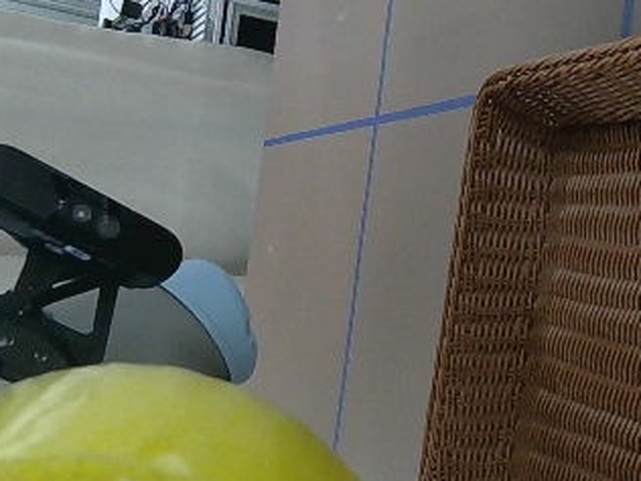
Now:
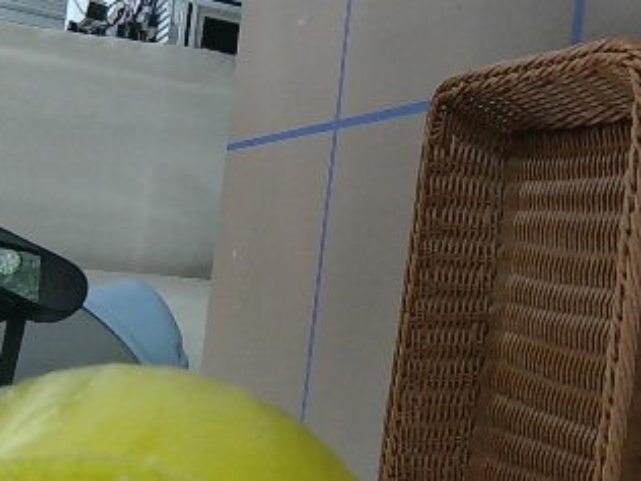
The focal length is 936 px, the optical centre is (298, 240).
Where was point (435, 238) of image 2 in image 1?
[479, 232]
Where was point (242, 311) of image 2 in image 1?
[278, 306]
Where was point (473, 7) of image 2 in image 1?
[519, 1]
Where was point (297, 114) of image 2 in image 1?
[336, 110]
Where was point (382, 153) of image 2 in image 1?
[423, 148]
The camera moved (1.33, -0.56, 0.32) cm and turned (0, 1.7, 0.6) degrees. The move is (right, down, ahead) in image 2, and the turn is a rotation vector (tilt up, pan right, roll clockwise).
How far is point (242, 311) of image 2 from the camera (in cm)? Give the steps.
Match in image 1: (278, 306)
Lens distortion: small
With the camera's turn undone = (278, 306) rotated by (0, -1.7, -0.6) degrees = (251, 306)
Parallax in x = 251 - 242 = 9 px, too small to triangulate
Depth by eye ~ 130.6 cm
